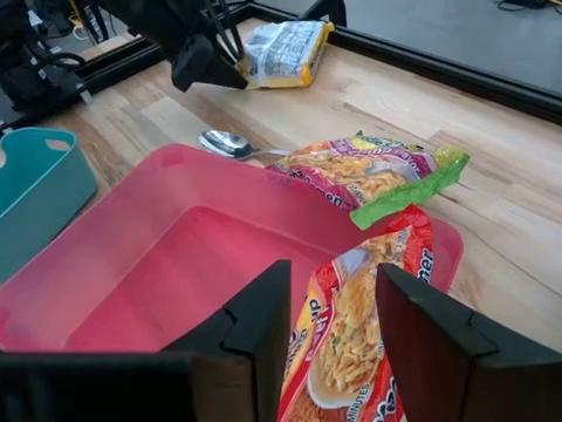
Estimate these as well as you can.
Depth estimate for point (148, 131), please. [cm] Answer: 47.8 cm
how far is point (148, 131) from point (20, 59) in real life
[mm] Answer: 199 mm
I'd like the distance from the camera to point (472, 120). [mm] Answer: 384 mm
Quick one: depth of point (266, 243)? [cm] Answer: 32.7 cm
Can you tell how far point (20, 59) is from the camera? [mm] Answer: 505 mm
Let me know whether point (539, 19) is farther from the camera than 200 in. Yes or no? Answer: No
